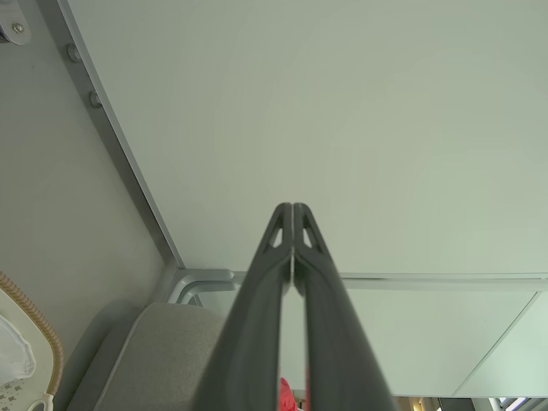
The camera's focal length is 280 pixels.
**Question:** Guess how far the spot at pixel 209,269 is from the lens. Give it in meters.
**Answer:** 0.907 meters

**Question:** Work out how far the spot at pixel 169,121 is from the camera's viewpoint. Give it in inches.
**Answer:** 23.7 inches

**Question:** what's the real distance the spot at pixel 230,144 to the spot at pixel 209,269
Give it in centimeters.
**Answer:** 45.8 centimeters

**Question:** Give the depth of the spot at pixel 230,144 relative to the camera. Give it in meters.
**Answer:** 0.623 meters

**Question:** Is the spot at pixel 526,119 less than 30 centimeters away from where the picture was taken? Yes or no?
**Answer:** no

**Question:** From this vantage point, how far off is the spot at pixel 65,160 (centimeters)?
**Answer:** 57.4 centimeters

